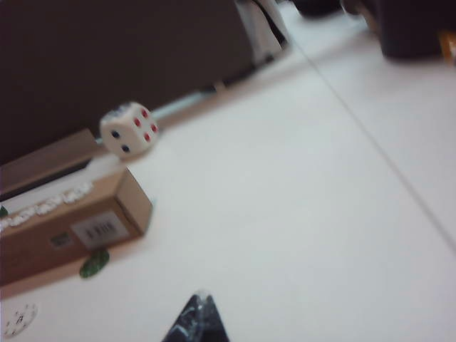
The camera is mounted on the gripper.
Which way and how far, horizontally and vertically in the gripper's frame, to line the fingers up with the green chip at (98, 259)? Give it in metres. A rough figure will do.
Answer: Left: 0.16 m; down: 0.22 m.
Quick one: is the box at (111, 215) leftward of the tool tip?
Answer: Yes.
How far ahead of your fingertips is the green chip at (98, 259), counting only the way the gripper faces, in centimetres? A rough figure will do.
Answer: 22 cm.
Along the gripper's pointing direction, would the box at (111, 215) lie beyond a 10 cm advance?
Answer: Yes.
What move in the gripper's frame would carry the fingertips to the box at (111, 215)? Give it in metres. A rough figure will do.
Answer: Left: 0.14 m; down: 0.17 m; forward: 0.24 m.
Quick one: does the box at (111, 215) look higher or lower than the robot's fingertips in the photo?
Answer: Higher.
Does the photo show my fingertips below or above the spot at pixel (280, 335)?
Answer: Above.
